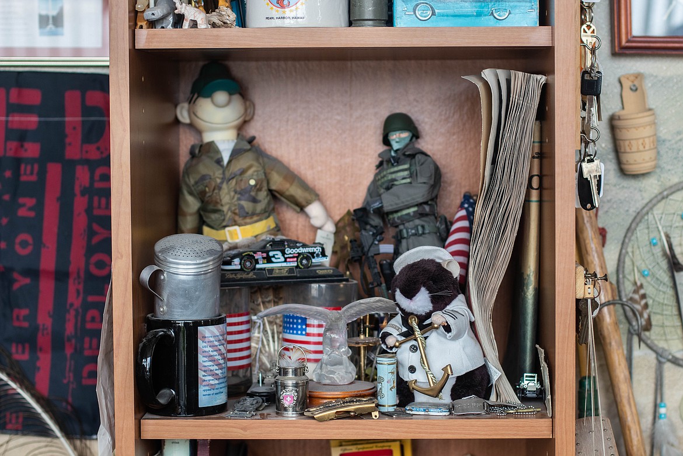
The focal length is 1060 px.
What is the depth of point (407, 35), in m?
1.123
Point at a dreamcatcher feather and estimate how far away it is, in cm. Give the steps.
Pixel: (641, 302)
Endpoints: (634, 263), (647, 330)
Size in pixels = √((647 - 634)² + (330 - 263)²) = 68 px
True size ≈ 8.9 cm
Depth = focal length · true size / size in pixels = 1060 · 8.9 / 68 = 138.7 cm
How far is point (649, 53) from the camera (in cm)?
137.6
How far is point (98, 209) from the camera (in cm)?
140.8
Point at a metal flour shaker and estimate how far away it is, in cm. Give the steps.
Pixel: (185, 277)
Endpoints: (180, 319), (191, 234)
Size in pixels = √((191 - 180)² + (319 - 234)²) = 86 px
True size ≈ 9.2 cm
Depth = focal length · true size / size in pixels = 1060 · 9.2 / 86 = 113.4 cm
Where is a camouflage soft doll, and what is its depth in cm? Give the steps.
Pixel: (234, 170)
Endpoints: (195, 80), (263, 236)
Size in pixels = √((263 - 195)² + (236 - 80)²) = 170 px
True size ≈ 21.2 cm
Depth = focal length · true size / size in pixels = 1060 · 21.2 / 170 = 132.2 cm
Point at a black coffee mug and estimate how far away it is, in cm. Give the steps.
Pixel: (183, 367)
Endpoints: (181, 321), (184, 415)
Size in pixels = √((184 - 181)² + (415 - 321)²) = 94 px
True size ≈ 10.1 cm
Depth = focal length · true size / size in pixels = 1060 · 10.1 / 94 = 113.9 cm
